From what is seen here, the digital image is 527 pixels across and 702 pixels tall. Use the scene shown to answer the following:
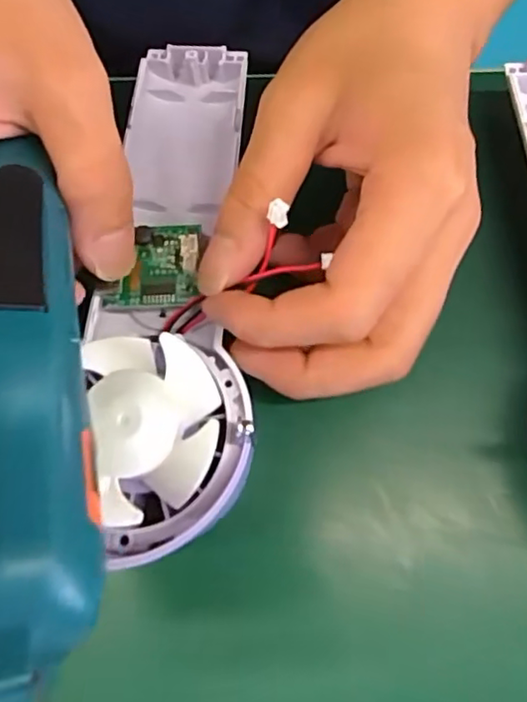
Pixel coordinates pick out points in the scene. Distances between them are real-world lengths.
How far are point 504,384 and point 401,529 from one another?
0.228 feet

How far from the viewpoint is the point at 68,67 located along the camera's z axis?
0.161m

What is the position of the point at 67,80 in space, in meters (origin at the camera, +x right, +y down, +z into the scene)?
(-0.057, -0.081, 0.161)

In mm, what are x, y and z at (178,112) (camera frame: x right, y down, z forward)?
(-34, -98, 223)

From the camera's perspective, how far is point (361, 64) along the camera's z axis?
16.2cm

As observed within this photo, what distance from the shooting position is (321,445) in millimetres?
216

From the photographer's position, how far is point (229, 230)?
0.178 metres

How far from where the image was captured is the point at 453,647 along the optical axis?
969 millimetres

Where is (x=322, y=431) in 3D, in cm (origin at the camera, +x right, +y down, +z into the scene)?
(2.1, 2.1, 21.6)

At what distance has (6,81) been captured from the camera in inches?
6.09

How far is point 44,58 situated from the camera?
15.8 centimetres

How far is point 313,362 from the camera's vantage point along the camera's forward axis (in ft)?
0.612

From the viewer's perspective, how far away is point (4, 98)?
6.14 inches
